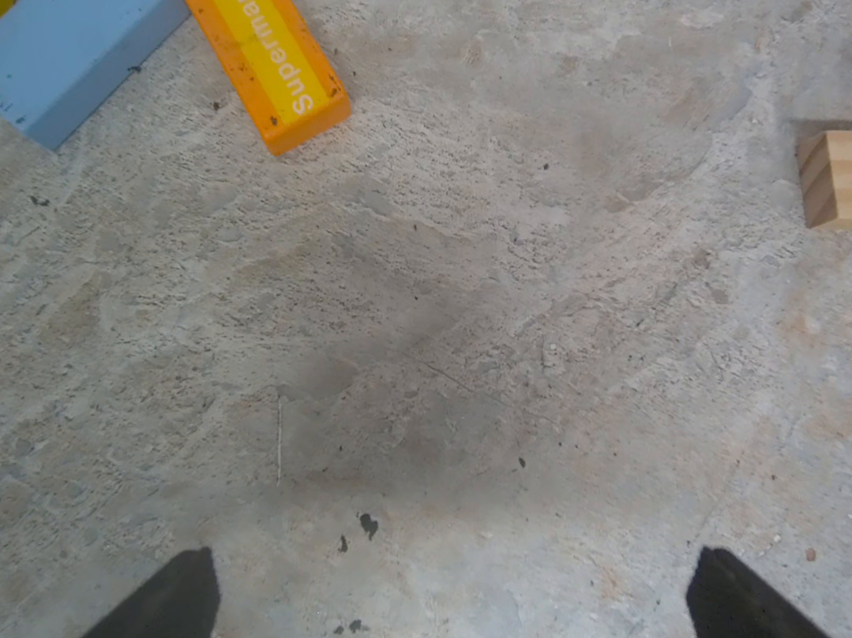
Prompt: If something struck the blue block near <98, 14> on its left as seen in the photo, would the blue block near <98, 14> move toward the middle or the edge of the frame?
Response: the middle

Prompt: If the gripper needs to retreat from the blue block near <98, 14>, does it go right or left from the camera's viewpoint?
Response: right

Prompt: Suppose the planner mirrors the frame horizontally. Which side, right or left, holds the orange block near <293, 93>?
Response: right

